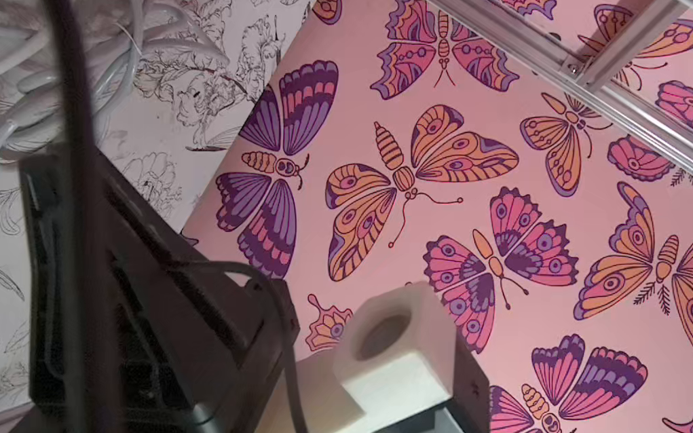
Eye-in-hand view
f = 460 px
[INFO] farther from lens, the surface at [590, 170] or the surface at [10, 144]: the surface at [590, 170]
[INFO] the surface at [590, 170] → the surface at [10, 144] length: 0.679 meters
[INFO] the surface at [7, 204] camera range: 0.401 meters
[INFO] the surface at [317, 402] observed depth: 0.149 meters
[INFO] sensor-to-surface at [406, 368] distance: 0.121 meters
